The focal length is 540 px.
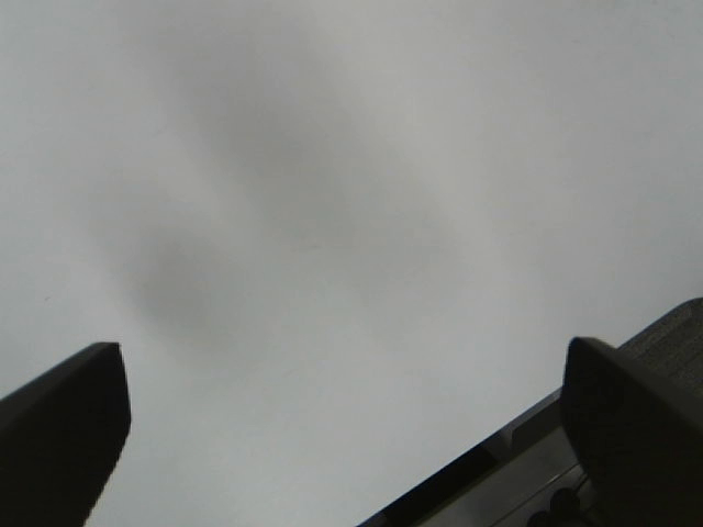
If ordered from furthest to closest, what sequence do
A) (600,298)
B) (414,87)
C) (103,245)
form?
1. (600,298)
2. (414,87)
3. (103,245)

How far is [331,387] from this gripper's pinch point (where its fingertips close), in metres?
0.163

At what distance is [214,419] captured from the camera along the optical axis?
0.266 metres

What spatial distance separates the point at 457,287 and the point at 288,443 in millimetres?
119

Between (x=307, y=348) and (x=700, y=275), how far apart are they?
0.779 ft

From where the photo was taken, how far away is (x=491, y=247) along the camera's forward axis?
0.294m

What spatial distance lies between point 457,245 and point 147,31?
0.605 feet

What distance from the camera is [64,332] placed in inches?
9.85

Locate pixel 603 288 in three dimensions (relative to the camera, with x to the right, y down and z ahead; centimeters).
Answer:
(14.5, 2.8, 31.1)

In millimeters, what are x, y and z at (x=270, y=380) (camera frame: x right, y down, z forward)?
(-39, 70, 271)

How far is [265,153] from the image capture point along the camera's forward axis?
0.872 feet

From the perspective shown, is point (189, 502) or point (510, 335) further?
point (510, 335)

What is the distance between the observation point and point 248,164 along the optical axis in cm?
26.4

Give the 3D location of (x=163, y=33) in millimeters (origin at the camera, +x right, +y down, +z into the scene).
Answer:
(-87, -96, 254)

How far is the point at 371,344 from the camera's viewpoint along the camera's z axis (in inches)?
11.05

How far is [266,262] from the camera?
0.879 ft

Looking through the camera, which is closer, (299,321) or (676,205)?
(299,321)

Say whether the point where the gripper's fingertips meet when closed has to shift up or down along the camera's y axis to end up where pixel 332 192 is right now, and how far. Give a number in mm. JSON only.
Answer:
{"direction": "up", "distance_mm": 55}

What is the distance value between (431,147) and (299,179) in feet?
0.235

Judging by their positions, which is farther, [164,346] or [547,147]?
[547,147]

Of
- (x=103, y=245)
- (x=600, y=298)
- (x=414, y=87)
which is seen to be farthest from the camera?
(x=600, y=298)

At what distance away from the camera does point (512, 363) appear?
0.986 ft

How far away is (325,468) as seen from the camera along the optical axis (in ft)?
0.916

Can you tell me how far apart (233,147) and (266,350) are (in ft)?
0.332

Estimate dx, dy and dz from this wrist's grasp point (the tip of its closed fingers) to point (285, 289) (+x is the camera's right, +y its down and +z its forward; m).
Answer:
(-0.032, -0.007, 0.150)

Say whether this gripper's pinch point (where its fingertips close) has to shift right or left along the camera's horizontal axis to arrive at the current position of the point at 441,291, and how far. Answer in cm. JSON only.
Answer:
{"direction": "right", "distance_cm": 4.9}

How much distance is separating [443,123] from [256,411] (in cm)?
17.5
